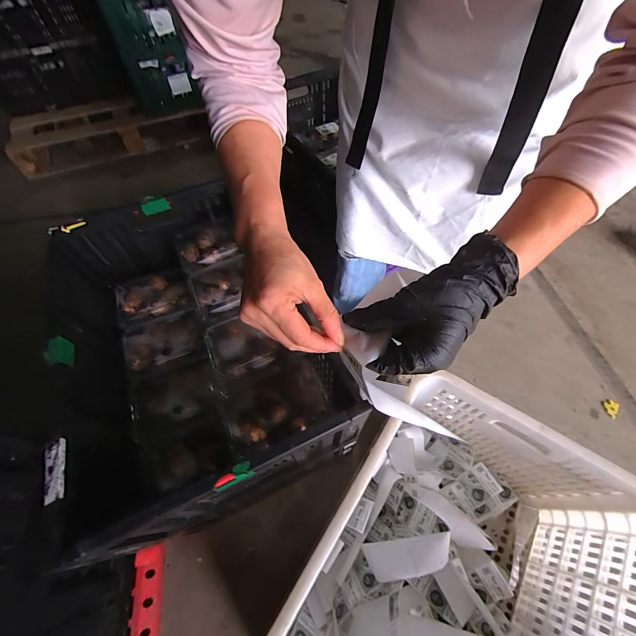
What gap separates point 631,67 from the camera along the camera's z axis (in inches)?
7.65

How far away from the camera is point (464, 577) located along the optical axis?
58.2cm

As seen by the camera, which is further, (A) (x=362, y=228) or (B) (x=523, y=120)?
(A) (x=362, y=228)

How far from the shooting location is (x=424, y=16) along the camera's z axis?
31.9cm

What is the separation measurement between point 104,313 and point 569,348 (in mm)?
1259

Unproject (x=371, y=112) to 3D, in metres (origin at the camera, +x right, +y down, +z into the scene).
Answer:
(0.072, -0.274, 0.395)

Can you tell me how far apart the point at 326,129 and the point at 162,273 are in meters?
0.747

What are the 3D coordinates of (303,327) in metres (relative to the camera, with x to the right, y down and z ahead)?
(-0.012, 0.008, 0.236)

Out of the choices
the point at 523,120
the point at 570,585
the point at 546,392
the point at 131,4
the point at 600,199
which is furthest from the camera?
the point at 131,4

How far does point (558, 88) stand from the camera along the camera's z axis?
310 mm

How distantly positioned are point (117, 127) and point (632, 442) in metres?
2.146

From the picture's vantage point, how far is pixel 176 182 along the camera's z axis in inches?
54.24

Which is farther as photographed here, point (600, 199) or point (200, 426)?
point (200, 426)

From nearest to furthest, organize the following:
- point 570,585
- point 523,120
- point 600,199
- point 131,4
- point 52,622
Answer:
point 600,199 → point 523,120 → point 52,622 → point 570,585 → point 131,4

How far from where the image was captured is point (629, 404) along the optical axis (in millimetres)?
832

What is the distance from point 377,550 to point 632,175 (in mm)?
689

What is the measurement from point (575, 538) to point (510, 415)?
1.004 feet

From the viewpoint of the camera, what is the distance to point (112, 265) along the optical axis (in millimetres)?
663

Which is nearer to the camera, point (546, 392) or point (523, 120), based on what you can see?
point (523, 120)

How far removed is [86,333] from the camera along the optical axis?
0.518 m

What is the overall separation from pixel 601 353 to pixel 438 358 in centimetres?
104.1

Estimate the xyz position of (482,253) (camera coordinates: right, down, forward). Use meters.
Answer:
(0.120, -0.047, 0.216)

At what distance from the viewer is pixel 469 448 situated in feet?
2.168
